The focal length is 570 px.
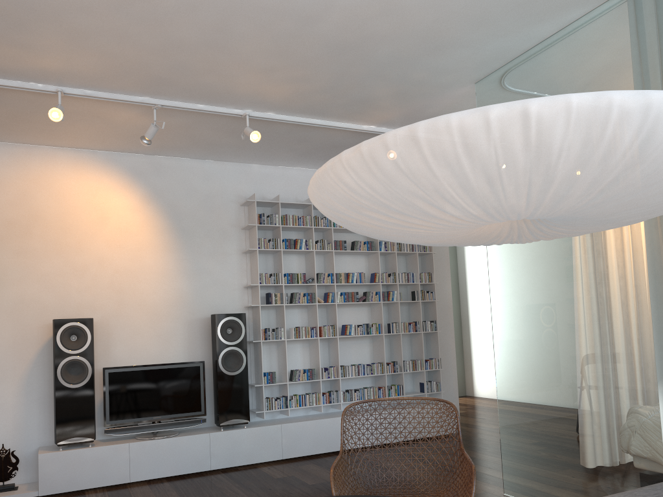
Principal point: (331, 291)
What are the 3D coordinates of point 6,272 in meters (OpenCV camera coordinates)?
(-2.60, -0.16, 4.57)

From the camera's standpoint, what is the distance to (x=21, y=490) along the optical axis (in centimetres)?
428

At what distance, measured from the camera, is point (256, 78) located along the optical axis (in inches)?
146

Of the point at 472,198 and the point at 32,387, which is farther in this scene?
the point at 32,387

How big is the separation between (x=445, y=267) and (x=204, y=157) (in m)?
2.88

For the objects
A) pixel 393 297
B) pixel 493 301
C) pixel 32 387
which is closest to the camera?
pixel 493 301

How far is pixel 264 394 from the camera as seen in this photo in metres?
5.41

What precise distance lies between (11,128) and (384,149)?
3.91 metres

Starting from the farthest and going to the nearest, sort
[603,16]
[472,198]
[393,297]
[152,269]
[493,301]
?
[393,297]
[152,269]
[493,301]
[603,16]
[472,198]

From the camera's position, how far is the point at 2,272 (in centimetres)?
456

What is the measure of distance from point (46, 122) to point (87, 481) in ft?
8.94

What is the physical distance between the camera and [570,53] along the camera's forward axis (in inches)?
127

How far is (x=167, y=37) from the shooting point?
316cm

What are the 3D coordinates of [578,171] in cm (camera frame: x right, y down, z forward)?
(63, -31, 146)

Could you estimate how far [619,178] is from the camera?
1.52m

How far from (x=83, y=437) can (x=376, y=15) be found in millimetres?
3640

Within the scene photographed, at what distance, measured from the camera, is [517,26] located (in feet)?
10.6

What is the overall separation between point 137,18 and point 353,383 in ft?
12.8

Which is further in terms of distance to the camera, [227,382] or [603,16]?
[227,382]

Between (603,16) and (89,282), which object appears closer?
(603,16)

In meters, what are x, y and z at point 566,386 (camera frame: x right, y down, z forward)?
(1.35, 0.55, 3.29)

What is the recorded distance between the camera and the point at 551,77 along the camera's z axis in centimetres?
336

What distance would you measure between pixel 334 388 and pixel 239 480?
1.47 m
